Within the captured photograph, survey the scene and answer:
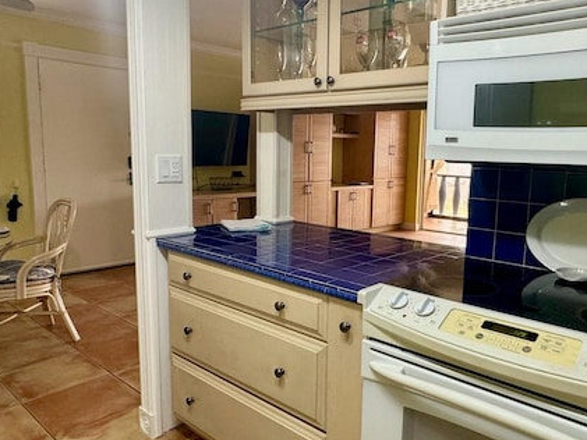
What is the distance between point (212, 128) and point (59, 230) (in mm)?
2147

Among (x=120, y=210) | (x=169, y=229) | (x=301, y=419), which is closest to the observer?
(x=301, y=419)

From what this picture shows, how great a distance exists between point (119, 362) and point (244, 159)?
3.07 meters

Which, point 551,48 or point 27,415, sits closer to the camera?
point 551,48

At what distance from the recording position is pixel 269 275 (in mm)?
1512

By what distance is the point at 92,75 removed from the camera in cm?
449

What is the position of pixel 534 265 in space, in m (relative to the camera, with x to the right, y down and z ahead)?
(0.77, 0.14, 1.45)

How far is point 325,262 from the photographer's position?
1.58m

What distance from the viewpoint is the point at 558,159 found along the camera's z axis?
106 cm

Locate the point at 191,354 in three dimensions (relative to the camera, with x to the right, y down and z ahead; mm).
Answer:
(-392, 528, 1920)

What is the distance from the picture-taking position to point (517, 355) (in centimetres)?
93

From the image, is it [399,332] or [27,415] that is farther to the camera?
[27,415]

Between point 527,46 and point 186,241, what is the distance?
1386mm

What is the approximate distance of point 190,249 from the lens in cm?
182

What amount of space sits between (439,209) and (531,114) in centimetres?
574

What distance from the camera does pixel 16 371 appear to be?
277 cm

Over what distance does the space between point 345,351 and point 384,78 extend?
0.88 m

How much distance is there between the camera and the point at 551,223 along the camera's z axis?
1397 mm

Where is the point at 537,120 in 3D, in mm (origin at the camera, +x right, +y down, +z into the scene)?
(584, -238, 1090)

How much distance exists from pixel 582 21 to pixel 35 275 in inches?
123

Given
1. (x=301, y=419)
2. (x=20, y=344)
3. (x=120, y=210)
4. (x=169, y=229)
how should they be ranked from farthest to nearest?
(x=120, y=210)
(x=20, y=344)
(x=169, y=229)
(x=301, y=419)

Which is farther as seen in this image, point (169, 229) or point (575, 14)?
point (169, 229)

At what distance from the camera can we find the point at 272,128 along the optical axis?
2195 mm
